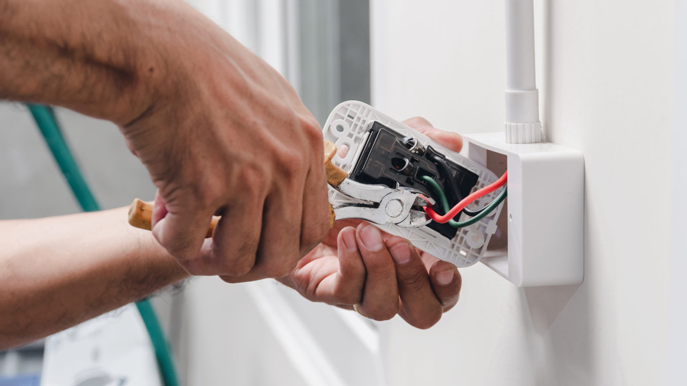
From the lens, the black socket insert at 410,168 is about 39.4 cm away.
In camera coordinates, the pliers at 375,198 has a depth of 38.4 cm.
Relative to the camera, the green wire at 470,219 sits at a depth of 38.6 cm.
